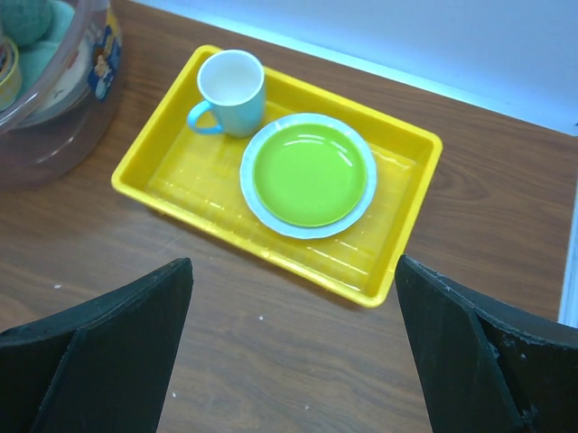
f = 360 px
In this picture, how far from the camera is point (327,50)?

23.6 inches

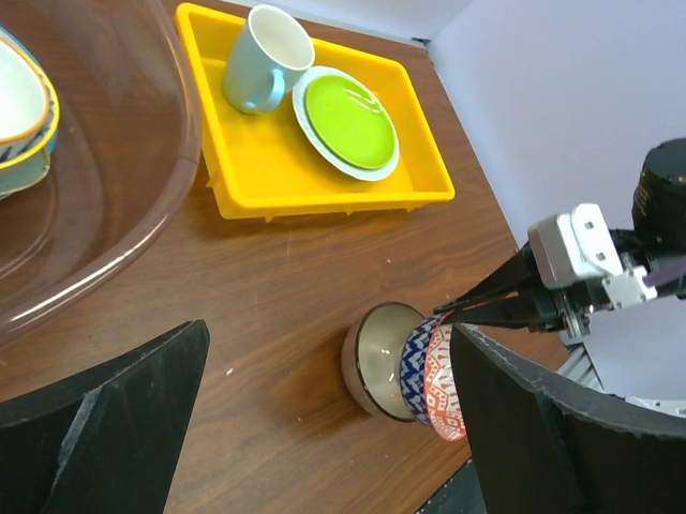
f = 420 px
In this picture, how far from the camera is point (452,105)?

34.4 inches

